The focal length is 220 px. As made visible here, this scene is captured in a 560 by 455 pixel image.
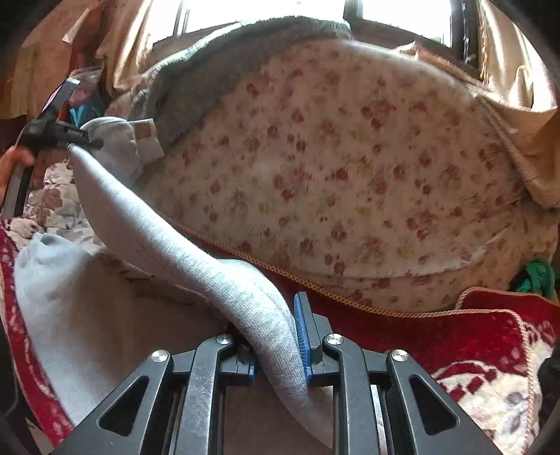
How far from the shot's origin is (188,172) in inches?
17.52

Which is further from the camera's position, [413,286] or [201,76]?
[201,76]

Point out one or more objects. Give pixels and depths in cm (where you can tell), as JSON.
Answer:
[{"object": "large floral-print cushion", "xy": [350, 174], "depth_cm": 35.5}, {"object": "light grey pants", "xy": [70, 315]}]

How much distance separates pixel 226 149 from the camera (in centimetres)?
41.5

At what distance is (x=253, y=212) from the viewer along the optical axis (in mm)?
398

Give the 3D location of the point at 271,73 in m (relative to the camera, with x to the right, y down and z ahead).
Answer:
(-0.013, -0.357, 0.354)

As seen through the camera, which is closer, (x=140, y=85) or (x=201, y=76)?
(x=201, y=76)

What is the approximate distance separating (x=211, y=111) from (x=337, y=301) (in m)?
0.490

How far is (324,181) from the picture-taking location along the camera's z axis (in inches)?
14.38

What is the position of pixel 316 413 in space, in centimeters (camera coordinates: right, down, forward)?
(1.9, 8.4, 7.9)

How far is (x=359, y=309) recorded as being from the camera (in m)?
0.350

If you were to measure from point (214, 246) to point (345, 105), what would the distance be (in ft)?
1.245

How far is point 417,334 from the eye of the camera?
0.288m

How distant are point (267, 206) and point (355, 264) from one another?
187 mm

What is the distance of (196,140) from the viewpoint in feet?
1.449

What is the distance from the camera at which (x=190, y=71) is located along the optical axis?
385mm

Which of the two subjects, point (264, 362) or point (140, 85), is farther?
point (140, 85)

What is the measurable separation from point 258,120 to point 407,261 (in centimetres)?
38.8
